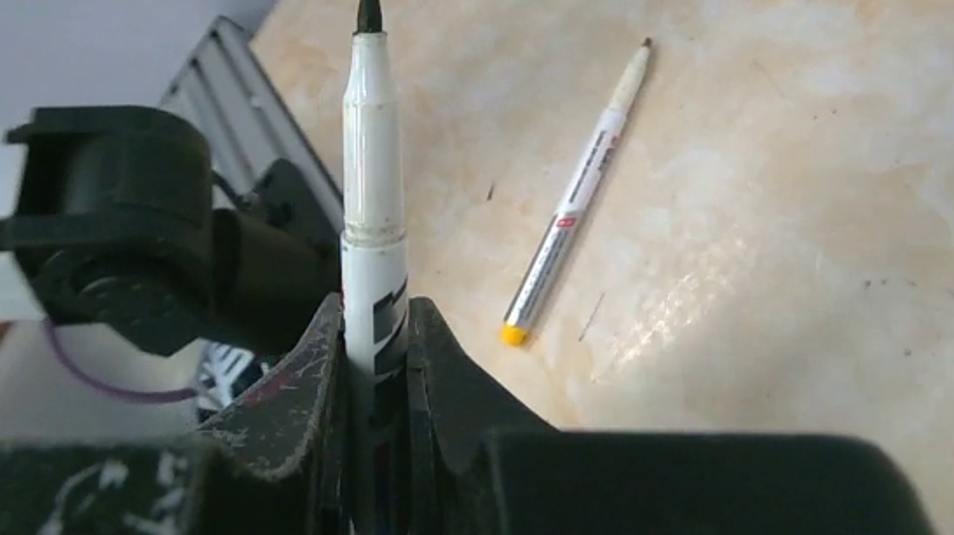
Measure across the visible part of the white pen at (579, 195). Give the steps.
Actual size ≈ 12.9 cm
Endpoints: (509, 342), (650, 46)
Apparent size = √((650 − 509)² + (342 − 46)²) = 328 px
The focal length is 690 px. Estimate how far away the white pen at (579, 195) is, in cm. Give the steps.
Distance = focal length × actual size / apparent size = 690 × 12.9 / 328 = 27.1 cm
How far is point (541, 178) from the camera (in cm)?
29.0
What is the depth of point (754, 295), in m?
0.217
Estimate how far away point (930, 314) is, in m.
0.185
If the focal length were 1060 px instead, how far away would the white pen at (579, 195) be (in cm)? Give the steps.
Distance = focal length × actual size / apparent size = 1060 × 12.9 / 328 = 41.7 cm
